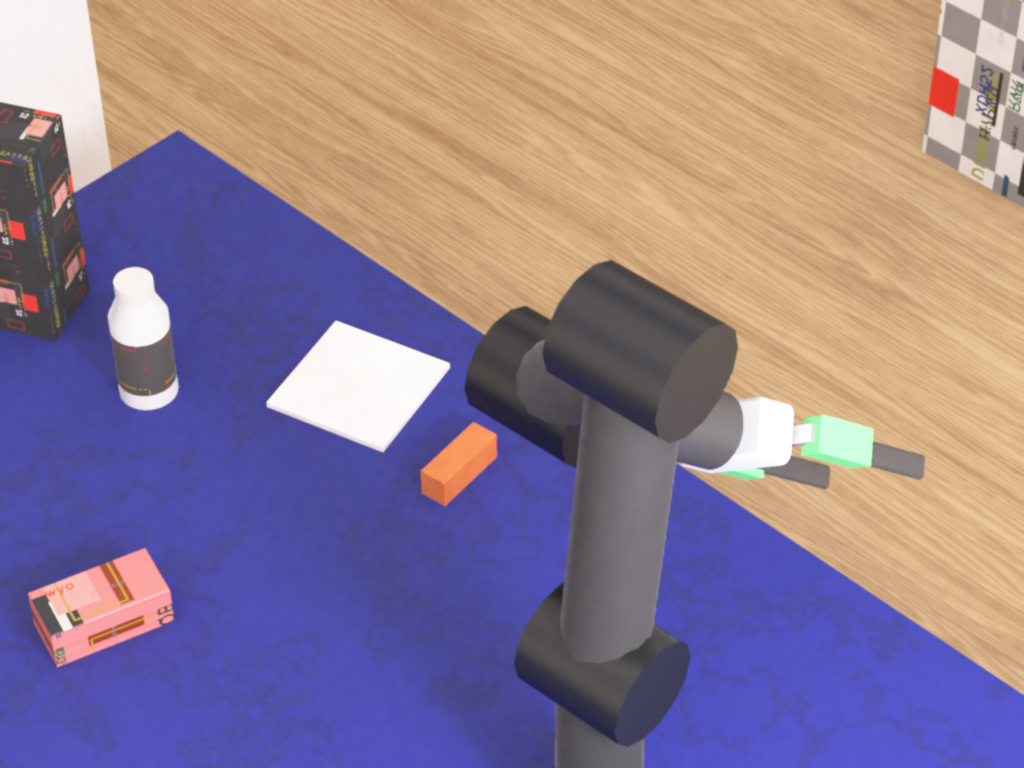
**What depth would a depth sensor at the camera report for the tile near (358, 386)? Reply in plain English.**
In this image, the depth of the tile near (358, 386) is roughly 2.08 metres.

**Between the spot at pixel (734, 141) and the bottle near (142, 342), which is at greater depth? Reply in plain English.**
Depth comparison of the spot at pixel (734, 141) and the bottle near (142, 342): the farther is the spot at pixel (734, 141).

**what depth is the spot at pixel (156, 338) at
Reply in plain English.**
Seen from the camera, the spot at pixel (156, 338) lies at a depth of 2.02 metres.

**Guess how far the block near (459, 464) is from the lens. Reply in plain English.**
From the viewpoint of this photo, the block near (459, 464) is 1.99 metres away.

